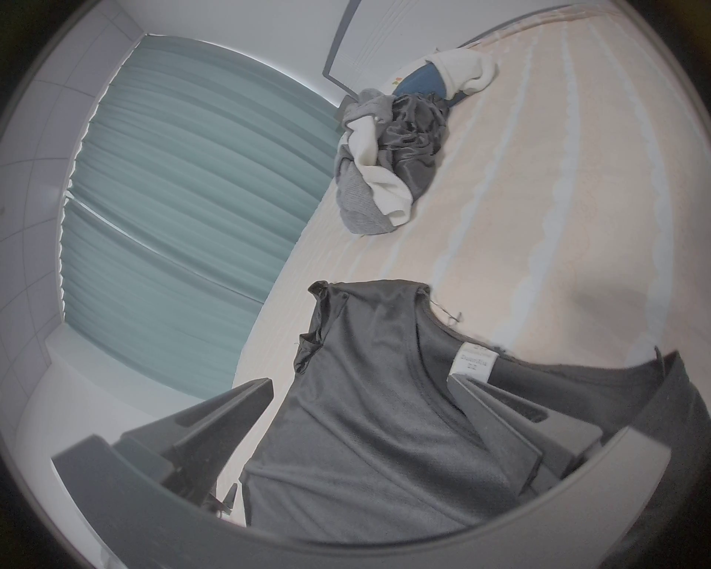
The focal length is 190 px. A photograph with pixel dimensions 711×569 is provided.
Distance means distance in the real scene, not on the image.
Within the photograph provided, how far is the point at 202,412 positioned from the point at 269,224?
1.54m

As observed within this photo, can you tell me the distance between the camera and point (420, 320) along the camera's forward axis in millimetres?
149

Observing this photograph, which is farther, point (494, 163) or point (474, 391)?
point (494, 163)

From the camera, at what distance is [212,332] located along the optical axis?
1.53 metres

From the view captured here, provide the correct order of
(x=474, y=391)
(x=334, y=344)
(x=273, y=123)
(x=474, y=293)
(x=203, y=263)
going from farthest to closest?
1. (x=203, y=263)
2. (x=273, y=123)
3. (x=334, y=344)
4. (x=474, y=293)
5. (x=474, y=391)

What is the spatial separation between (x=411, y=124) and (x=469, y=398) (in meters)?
0.29

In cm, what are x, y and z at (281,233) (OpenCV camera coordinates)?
(-57.3, -39.9, 142.9)

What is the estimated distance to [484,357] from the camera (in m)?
0.08

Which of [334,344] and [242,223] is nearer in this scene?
[334,344]

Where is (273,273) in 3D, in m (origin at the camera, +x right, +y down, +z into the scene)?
(-0.682, -0.097, 1.529)

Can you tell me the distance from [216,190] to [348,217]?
4.724 feet

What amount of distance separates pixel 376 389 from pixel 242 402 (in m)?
0.11

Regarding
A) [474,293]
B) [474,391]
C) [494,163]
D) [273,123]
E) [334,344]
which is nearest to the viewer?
[474,391]

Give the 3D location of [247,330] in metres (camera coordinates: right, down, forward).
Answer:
(-1.009, 0.425, 1.632)

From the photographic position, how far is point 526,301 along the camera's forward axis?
0.298ft

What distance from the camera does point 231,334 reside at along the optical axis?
1595mm

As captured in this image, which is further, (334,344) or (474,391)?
(334,344)

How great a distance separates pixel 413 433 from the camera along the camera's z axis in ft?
0.35

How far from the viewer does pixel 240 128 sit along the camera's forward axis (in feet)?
3.34

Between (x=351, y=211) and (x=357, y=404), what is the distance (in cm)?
24.8

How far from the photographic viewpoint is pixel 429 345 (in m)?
0.13

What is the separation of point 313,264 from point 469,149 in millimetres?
436

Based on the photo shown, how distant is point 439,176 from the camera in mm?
215
